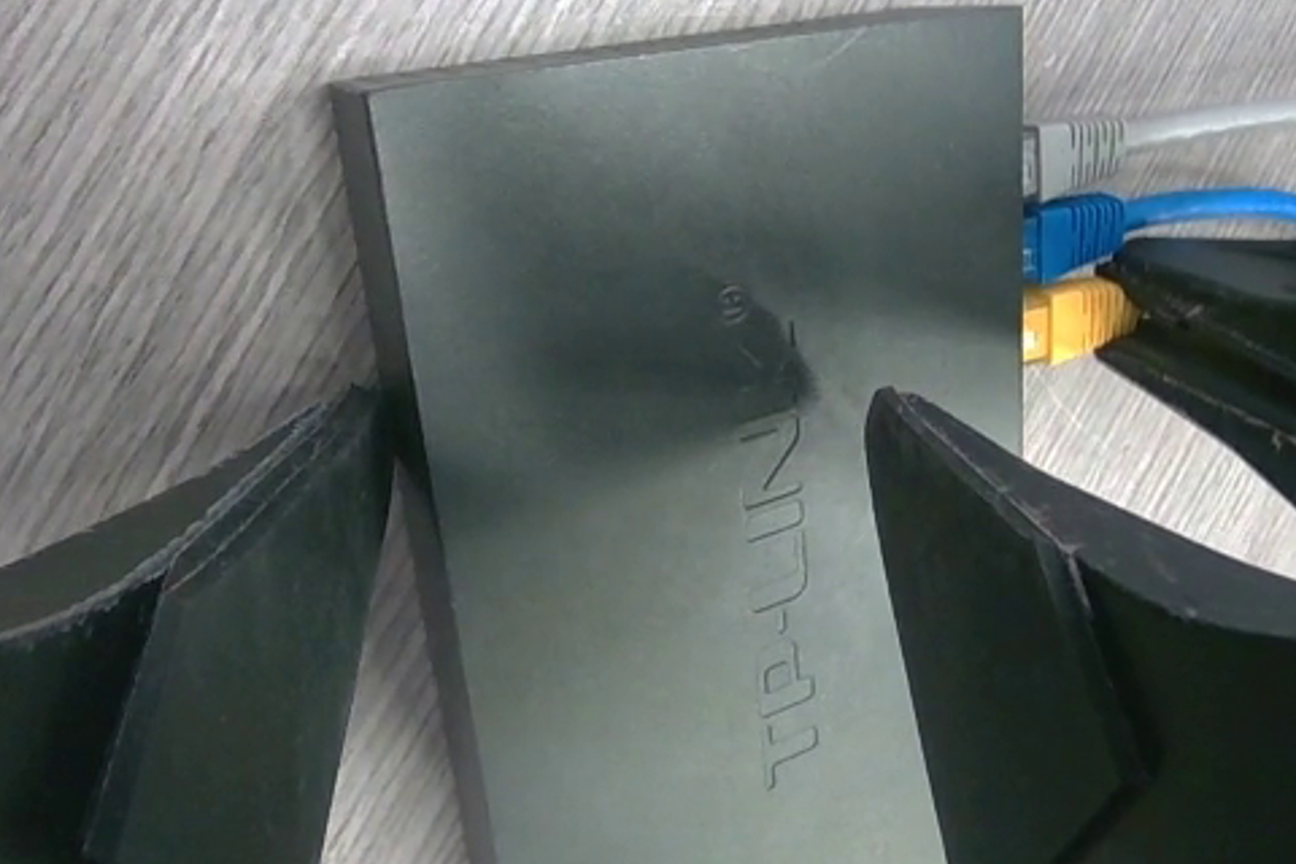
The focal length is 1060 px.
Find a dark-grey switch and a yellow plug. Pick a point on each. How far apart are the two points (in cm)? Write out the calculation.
Dark-grey switch: at (679, 409), depth ≈ 14.6 cm
Yellow plug: at (1075, 325), depth ≈ 18.6 cm
Difference in the image plane ≈ 7.2 cm
Depth difference = 18.6 − 14.6 = 4.0 cm
Total distance = √(difference in the image plane² + depth difference²) = √(7.2² + 4.0²) = 8.2 cm
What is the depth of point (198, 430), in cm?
14.2
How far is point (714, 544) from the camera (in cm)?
15.4
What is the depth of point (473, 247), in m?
0.13
